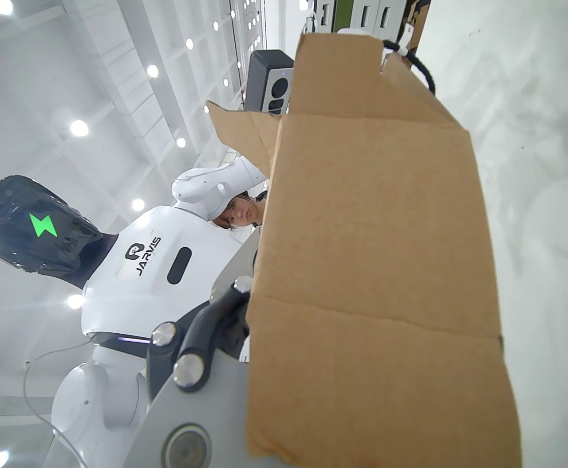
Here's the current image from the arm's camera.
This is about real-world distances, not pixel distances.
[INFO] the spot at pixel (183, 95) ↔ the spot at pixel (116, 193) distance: 2.87 metres
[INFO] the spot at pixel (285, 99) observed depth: 0.20 metres
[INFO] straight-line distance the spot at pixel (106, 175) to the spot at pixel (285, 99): 5.22 metres
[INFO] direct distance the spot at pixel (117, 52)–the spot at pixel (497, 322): 5.73 metres
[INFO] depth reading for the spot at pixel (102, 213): 4.04 metres
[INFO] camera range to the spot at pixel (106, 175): 4.08 metres
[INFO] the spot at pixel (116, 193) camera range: 4.23 metres
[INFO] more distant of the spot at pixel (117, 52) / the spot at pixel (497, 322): The spot at pixel (117, 52)
